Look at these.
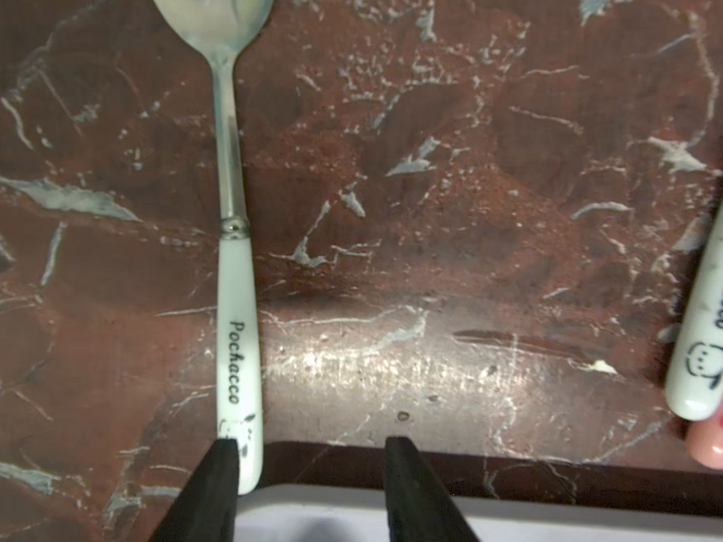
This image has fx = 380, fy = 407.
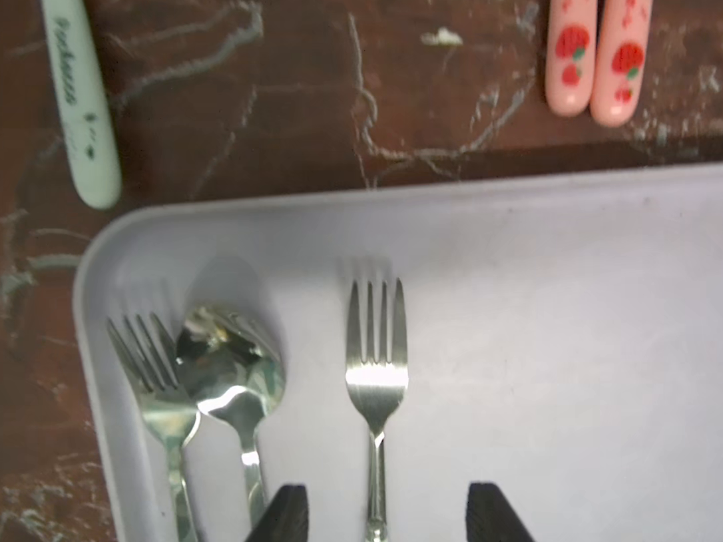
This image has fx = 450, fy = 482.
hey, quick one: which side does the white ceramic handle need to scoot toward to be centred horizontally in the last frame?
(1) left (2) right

(2) right

